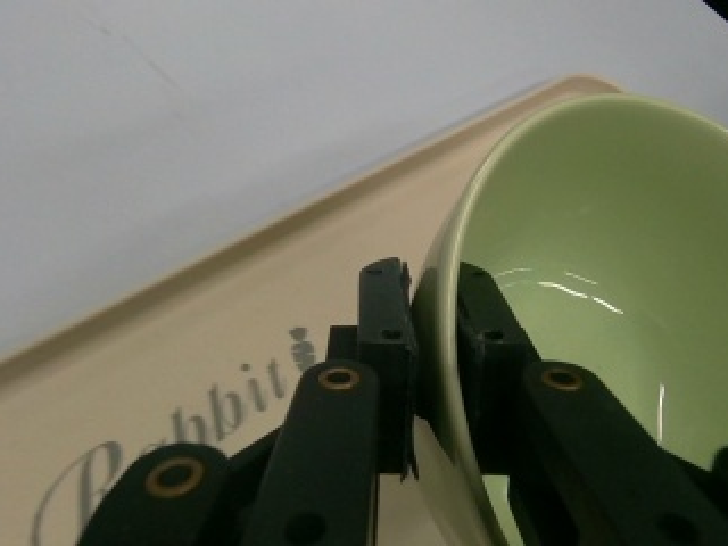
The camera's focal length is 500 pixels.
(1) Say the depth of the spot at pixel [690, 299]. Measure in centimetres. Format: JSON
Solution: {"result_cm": 13.1}
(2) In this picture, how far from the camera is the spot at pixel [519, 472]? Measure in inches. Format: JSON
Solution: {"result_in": 2.8}
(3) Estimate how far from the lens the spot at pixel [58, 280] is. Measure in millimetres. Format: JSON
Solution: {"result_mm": 176}
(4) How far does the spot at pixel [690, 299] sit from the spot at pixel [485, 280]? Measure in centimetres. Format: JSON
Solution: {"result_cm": 7.7}
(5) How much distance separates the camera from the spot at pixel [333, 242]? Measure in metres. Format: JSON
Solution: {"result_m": 0.208}
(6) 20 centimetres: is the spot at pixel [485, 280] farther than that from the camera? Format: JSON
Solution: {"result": false}
